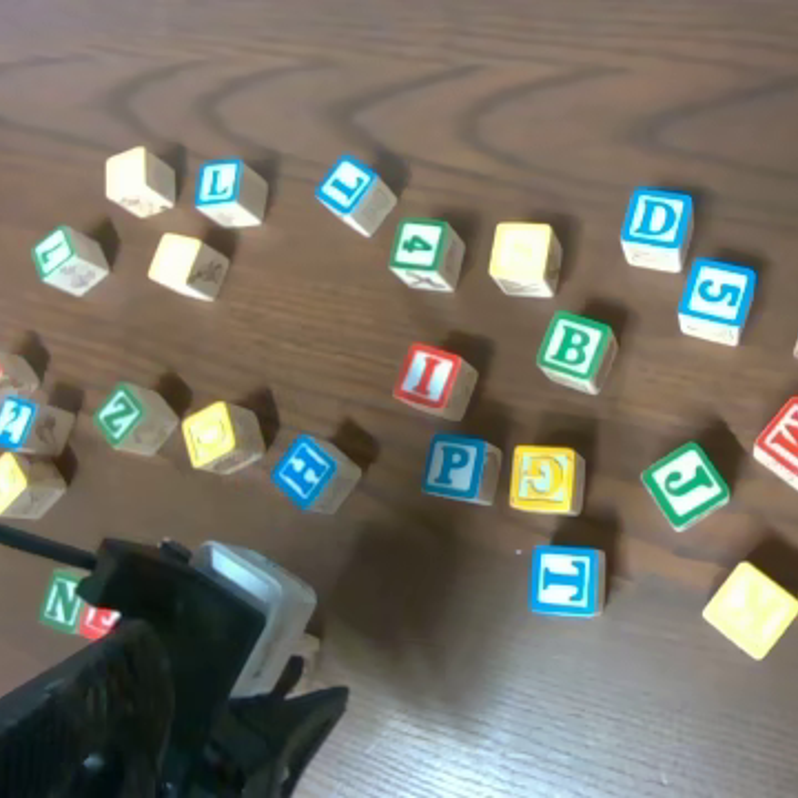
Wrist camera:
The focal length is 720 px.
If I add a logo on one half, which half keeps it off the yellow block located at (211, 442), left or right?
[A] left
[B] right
B
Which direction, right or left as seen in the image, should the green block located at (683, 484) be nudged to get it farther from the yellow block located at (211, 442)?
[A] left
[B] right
B
